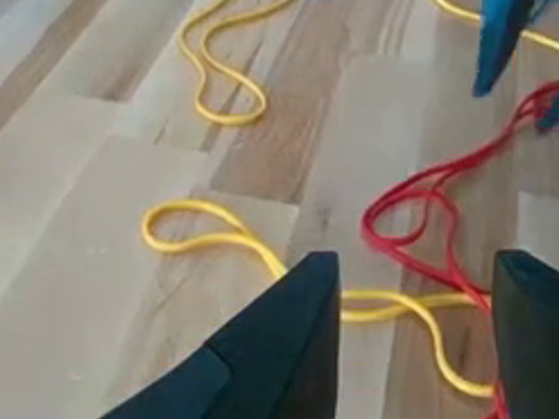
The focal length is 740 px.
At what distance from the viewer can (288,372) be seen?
69mm

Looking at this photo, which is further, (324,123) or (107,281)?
(324,123)

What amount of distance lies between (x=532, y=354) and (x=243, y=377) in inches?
1.51

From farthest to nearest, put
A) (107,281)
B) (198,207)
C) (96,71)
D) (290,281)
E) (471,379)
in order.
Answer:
(96,71) → (198,207) → (107,281) → (471,379) → (290,281)

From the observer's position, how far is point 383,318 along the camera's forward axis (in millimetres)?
259

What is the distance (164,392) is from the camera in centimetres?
6.7

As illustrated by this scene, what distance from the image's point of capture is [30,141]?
0.32m

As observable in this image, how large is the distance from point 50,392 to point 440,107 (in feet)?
0.69

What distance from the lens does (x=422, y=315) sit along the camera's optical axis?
0.26 meters

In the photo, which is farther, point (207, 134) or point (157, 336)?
point (207, 134)

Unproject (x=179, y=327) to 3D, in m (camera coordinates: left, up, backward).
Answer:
(0.033, -0.039, -0.256)

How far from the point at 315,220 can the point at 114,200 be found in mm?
80

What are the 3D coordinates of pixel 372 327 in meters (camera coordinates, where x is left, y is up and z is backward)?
(-0.033, -0.041, -0.256)

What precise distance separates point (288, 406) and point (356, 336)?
192 mm

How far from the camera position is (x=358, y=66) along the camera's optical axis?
366 mm

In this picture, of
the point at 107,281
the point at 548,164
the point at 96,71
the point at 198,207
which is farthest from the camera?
the point at 96,71

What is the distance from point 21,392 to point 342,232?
124 millimetres

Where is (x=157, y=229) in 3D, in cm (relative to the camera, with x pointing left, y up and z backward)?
(4.5, -0.7, -28.7)

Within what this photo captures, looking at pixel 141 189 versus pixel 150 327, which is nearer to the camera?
pixel 150 327

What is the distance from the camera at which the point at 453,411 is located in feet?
0.77

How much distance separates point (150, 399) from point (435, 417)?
7.26 inches

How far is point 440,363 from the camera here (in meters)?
0.24

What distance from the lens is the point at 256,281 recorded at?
0.27 metres
